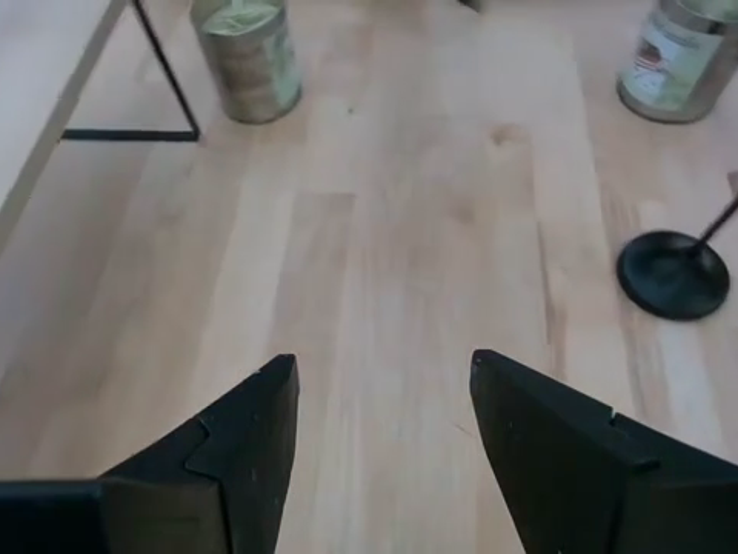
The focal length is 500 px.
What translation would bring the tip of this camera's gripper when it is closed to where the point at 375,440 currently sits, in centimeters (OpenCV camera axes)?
(0.1, 8.1, 19.8)

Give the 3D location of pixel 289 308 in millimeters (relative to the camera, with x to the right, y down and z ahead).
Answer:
(-57, 22, 353)

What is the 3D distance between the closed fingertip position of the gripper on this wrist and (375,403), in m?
0.218

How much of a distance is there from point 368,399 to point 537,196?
0.204 meters

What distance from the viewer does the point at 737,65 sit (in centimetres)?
38.1

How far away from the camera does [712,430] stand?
1.004ft

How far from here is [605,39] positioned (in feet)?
1.558

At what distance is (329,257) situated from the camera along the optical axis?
14.65 inches

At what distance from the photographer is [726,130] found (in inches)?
16.42

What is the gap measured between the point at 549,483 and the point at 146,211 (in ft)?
1.296

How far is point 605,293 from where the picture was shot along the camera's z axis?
35.1cm

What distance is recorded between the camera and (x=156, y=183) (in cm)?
41.3

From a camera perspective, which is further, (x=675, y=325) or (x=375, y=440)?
(x=675, y=325)

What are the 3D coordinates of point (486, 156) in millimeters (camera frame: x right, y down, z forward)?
(95, -98, 414)

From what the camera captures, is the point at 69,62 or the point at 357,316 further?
the point at 357,316

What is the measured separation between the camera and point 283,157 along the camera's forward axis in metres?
0.421

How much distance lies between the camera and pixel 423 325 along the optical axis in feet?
1.128

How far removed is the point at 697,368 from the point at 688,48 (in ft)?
0.744

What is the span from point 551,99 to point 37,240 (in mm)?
449

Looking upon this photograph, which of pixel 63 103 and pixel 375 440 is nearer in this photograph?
pixel 63 103

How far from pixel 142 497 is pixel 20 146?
0.270 m

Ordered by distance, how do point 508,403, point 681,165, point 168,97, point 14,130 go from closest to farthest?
point 508,403 → point 14,130 → point 681,165 → point 168,97

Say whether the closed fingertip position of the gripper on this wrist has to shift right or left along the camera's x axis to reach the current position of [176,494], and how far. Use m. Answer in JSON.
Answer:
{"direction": "left", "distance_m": 0.020}

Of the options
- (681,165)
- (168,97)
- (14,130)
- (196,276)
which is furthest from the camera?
(168,97)

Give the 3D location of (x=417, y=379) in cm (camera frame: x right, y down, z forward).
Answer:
(3.1, 6.6, 32.6)

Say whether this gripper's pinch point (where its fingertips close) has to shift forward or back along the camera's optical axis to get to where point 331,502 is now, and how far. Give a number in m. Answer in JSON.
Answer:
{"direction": "forward", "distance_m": 0.182}

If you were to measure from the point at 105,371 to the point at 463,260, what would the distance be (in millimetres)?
266
